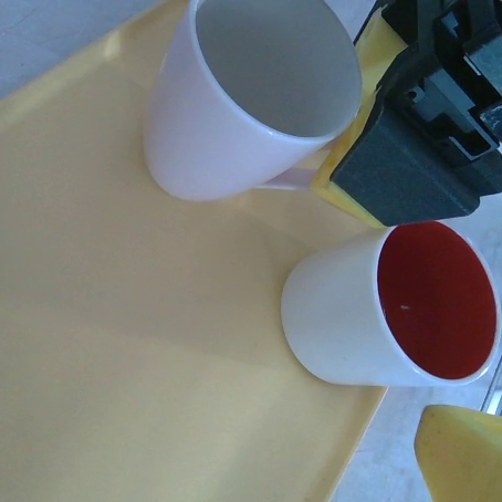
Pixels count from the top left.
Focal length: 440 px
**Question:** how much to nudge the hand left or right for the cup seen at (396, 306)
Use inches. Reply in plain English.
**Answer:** Lining my fingers up with the cup seen at (396, 306) takes a sideways move of 5 in to the right.

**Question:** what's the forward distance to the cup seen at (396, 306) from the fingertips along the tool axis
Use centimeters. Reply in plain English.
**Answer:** The gripper's remaining advance to be level with the cup seen at (396, 306) is 17 cm.

